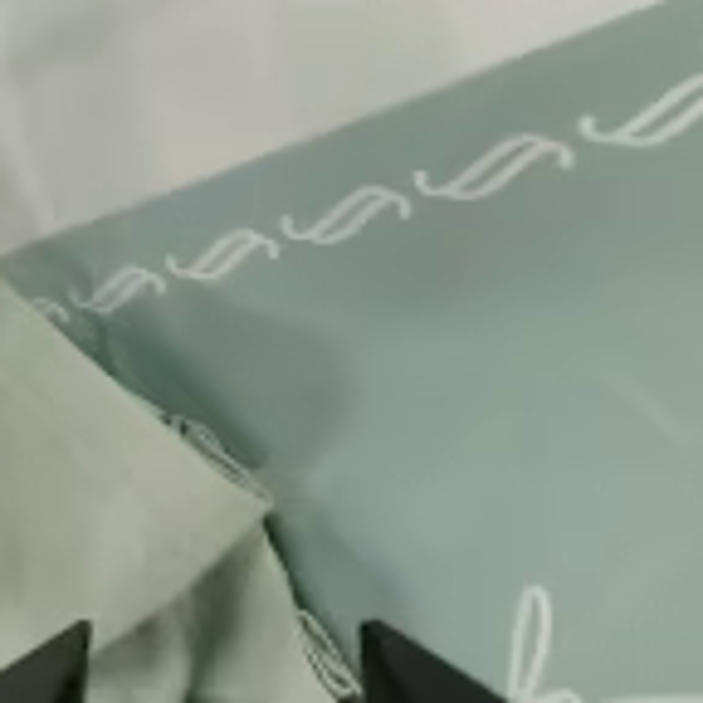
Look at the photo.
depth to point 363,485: 26.4 centimeters
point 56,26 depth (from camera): 28.5 centimeters
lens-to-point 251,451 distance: 27.8 centimeters
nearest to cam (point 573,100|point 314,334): point 573,100
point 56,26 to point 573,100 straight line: 13.5 centimeters
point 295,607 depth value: 27.9 centimeters
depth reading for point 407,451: 25.6 centimeters
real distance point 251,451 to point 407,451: 4.3 centimeters
